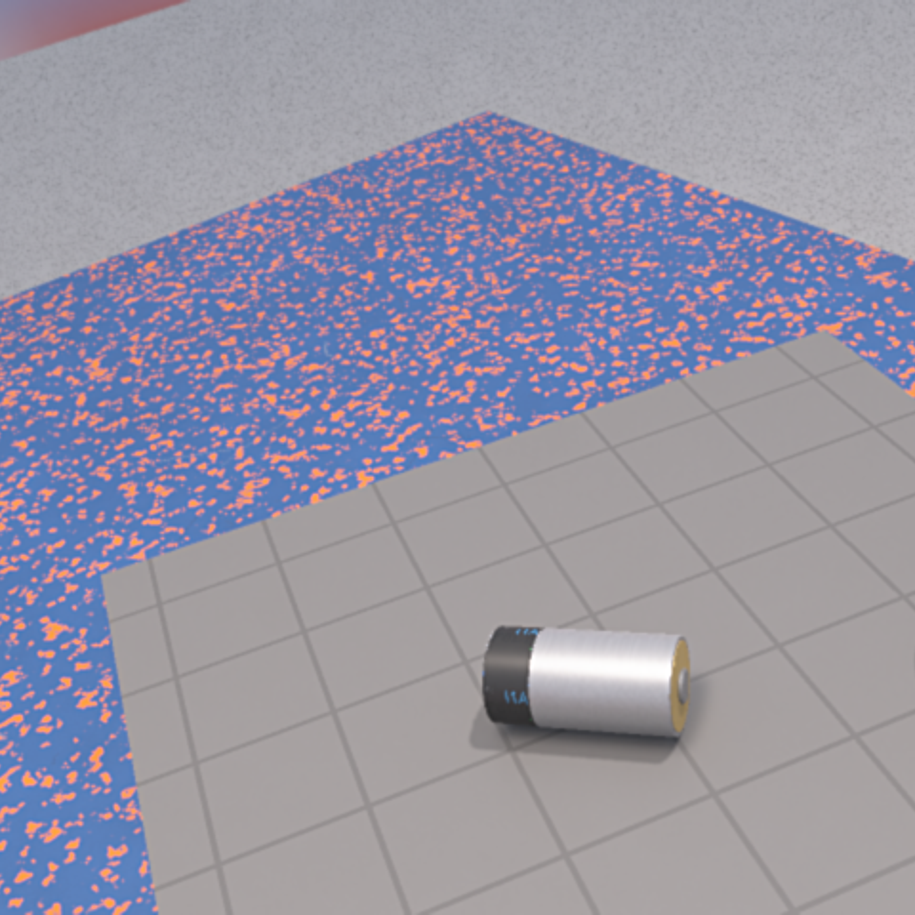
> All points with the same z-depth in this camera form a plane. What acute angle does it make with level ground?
58 deg
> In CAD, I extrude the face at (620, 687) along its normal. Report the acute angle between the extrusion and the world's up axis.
52 deg
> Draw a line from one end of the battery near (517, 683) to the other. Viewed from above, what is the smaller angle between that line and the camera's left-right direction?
18 deg
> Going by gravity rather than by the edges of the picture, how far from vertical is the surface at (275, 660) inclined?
90 deg
